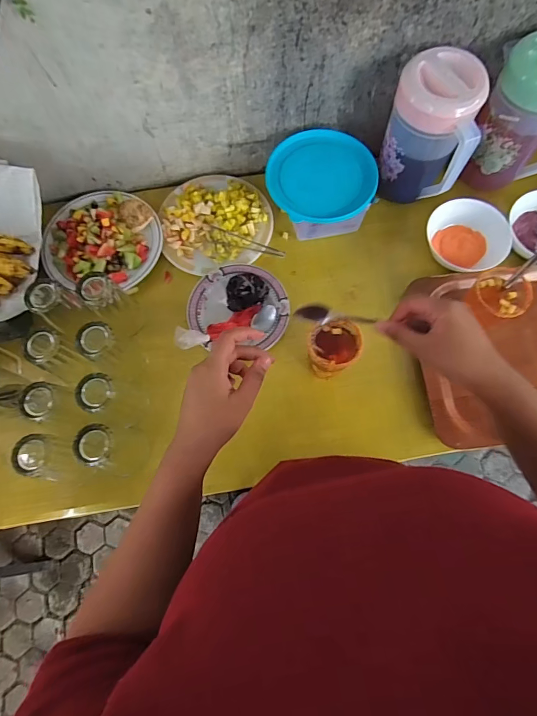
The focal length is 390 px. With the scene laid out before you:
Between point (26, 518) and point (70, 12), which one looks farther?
point (26, 518)

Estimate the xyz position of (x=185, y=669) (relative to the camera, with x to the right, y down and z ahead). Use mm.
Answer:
(-41, 156, 195)

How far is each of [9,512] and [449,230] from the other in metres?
0.930

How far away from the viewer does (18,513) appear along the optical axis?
645mm

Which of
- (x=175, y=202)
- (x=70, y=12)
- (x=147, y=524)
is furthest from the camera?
(x=175, y=202)

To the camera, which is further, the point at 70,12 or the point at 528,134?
the point at 528,134

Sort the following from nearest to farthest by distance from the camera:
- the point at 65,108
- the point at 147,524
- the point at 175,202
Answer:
the point at 147,524 < the point at 65,108 < the point at 175,202

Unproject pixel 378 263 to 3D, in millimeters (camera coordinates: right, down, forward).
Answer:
(212, -182, 755)

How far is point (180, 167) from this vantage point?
77.4 centimetres

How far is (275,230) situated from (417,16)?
37.4 cm

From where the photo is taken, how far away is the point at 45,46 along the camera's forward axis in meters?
0.518

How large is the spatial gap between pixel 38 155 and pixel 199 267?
1.086ft

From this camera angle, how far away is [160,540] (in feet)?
1.209

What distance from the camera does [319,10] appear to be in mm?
539

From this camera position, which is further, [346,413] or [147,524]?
[346,413]

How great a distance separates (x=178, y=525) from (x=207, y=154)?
26.11 inches

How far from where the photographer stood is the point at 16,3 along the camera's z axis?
1.513 ft

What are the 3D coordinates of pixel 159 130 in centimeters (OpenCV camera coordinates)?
(-18.9, -39.4, 67.7)

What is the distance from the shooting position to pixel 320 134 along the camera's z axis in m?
0.715

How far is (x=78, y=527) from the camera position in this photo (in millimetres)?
1364

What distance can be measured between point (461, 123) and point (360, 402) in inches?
17.96

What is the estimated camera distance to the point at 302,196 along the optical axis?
0.683 meters

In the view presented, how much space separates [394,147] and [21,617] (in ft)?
5.661
